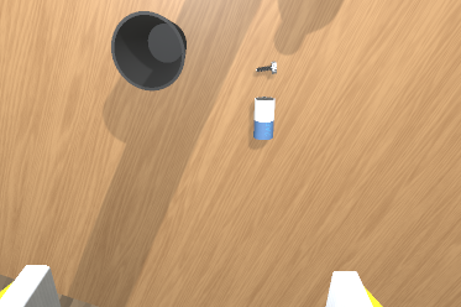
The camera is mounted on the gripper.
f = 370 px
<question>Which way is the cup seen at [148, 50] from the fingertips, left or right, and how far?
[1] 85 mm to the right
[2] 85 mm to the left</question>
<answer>[2]</answer>
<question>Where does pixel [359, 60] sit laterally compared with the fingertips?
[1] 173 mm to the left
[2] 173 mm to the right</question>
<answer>[2]</answer>
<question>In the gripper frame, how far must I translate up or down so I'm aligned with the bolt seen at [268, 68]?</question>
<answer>10 mm up.</answer>
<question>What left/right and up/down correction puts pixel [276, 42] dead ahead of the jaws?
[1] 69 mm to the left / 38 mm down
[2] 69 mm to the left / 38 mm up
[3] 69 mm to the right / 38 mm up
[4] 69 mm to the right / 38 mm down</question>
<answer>[3]</answer>
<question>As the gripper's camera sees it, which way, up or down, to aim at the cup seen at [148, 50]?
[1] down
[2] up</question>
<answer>[2]</answer>
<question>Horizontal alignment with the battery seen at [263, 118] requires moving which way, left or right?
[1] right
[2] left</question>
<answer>[1]</answer>
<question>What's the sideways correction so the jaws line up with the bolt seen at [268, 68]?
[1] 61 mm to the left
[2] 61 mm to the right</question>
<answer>[2]</answer>
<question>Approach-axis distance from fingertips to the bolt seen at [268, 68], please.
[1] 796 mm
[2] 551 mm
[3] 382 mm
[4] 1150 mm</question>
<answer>[3]</answer>
